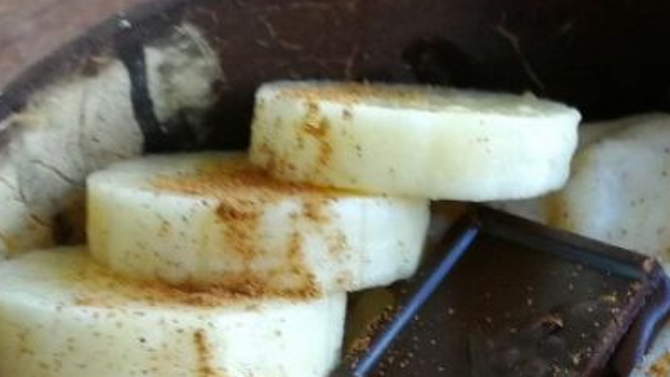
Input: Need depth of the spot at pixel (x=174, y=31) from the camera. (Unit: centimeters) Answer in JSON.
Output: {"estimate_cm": 25.1}
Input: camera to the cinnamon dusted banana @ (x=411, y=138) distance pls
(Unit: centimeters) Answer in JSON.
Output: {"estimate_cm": 25.2}
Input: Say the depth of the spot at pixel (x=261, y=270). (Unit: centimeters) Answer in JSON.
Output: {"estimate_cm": 25.0}
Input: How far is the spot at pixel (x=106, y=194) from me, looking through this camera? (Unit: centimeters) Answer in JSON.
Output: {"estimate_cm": 24.6}
